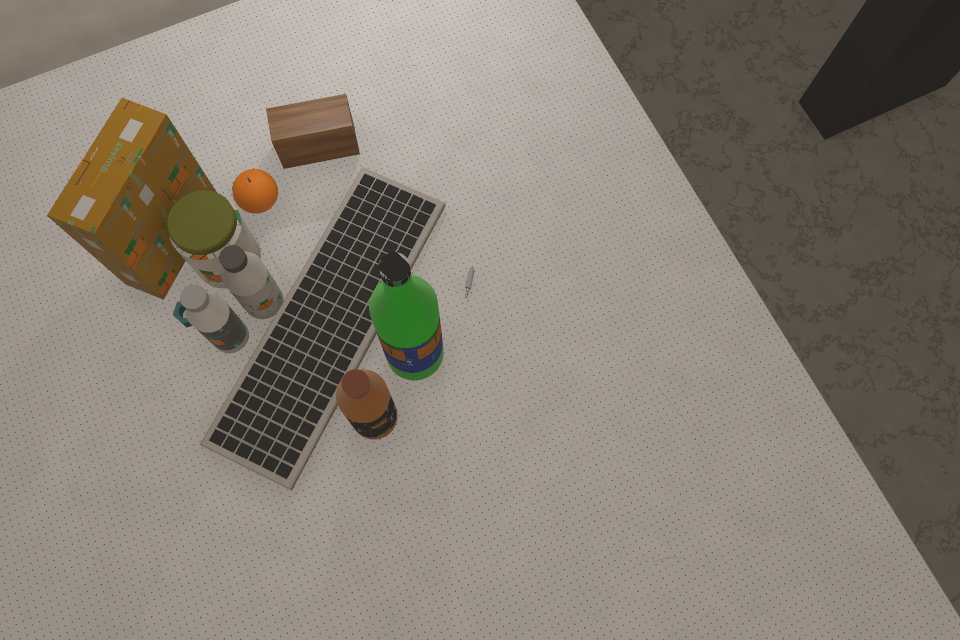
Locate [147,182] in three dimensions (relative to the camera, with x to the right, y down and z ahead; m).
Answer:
(-0.389, -0.161, 0.945)

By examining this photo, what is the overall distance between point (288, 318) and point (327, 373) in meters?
0.093

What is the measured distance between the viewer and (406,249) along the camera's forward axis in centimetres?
109.3

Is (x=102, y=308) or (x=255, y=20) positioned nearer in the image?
(x=102, y=308)

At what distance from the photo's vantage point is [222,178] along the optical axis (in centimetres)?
114.3

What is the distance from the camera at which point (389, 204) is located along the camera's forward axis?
111.4 centimetres

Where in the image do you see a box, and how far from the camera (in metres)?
(131, 197), 0.926 metres

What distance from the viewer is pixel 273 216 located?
1125mm

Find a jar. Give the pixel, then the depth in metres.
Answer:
[208, 232], 0.980 metres

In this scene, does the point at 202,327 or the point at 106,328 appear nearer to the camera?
the point at 202,327

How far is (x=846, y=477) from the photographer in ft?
3.344

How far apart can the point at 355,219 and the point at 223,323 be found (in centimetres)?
23.8

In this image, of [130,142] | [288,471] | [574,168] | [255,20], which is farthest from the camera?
[255,20]

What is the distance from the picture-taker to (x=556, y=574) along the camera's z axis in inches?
38.55

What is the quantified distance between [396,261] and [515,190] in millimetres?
404

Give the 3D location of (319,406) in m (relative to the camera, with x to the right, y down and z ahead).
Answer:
(-0.203, 0.110, 1.024)

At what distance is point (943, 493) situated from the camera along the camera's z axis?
1.671m

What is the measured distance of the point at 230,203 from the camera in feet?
3.320

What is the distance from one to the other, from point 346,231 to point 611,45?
1.184 metres
